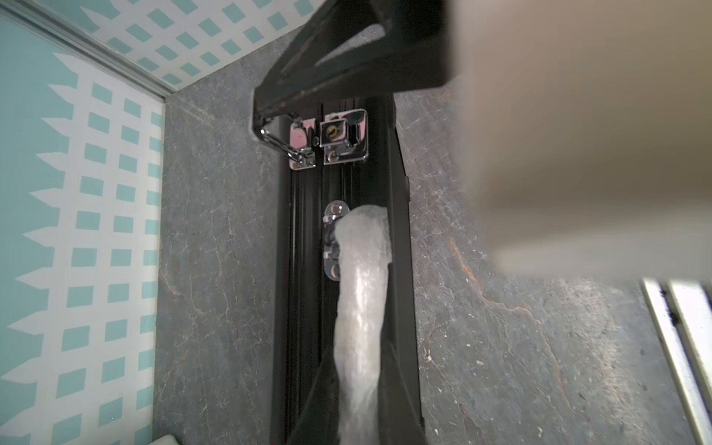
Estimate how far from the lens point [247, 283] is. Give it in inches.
I'd say 16.0 in.
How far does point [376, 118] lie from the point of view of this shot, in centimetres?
Approximately 12.6 cm.
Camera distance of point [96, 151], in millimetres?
468 mm from the camera.
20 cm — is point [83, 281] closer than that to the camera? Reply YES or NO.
NO
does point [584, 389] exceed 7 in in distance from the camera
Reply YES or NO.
YES
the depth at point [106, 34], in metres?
Depth: 0.471 m.
